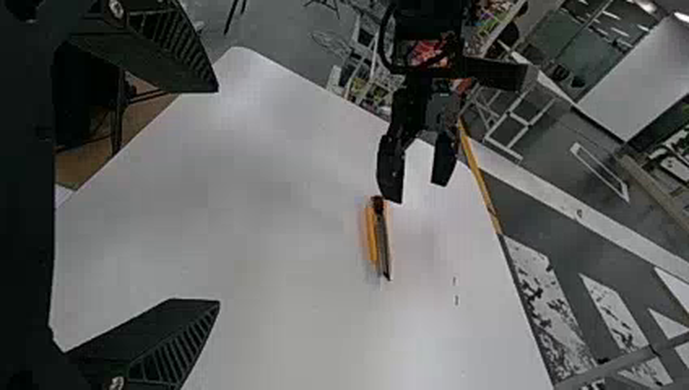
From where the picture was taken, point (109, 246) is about 30.7cm away.
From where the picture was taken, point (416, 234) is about 55.0cm away.
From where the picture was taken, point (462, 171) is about 80.3cm away.
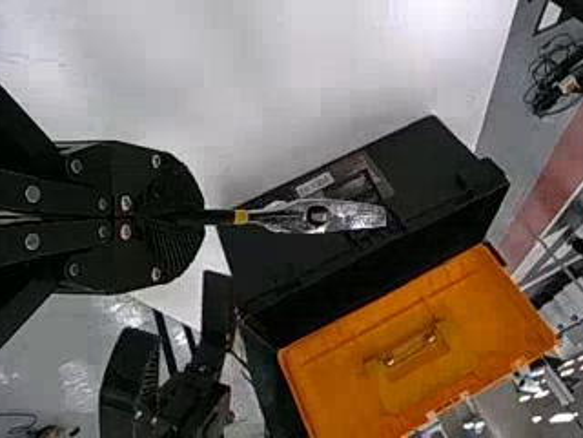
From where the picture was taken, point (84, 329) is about 207.9cm away.
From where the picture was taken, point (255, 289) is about 44.0cm away.
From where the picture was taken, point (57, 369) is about 228.9cm away.
